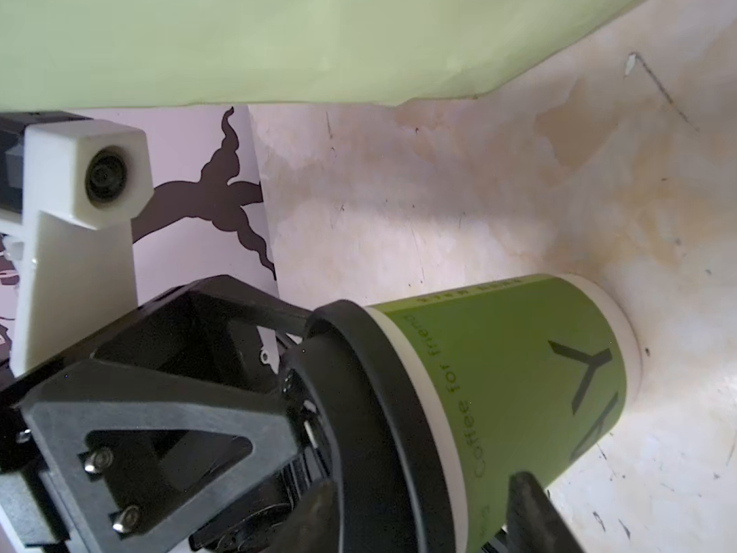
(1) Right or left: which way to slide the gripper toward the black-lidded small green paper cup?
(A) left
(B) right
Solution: (B) right
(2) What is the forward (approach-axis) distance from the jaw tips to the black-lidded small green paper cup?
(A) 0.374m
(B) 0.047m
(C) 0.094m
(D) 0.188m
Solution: (B) 0.047m
